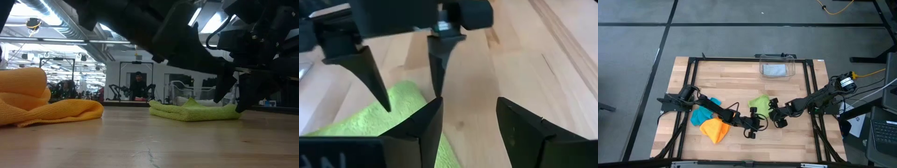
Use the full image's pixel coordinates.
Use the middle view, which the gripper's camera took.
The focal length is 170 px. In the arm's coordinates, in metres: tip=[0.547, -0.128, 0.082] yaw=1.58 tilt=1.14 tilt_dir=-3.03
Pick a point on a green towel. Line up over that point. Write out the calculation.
Green towel: pixel (378, 122)
Going straight down, the gripper lands at: (483, 152)
Error right in the image ≈ -0.130 m
Error up in the image ≈ 0.044 m
Image right, in the arm's axes = (cos(yaw), sin(yaw)) = (cos(1.58), sin(1.58)) = (-0.009, 1.000)
Image up, in the arm's axes = (-sin(yaw), cos(yaw)) = (-1.000, -0.009)
Move = error right × image right + error up × image up = -0.130 × (-0.009, 1.000) + 0.044 × (-1.000, -0.009) = (-0.043, -0.130) m
New position = tip + move = (0.547, -0.128) + (-0.043, -0.130) = (0.504, -0.258) m
Distance to move = √((-0.043)² + (-0.130)²) = 0.137 m
Lined up before moving (within 0.02 m)? 0.137 ≥ 0.02, so no
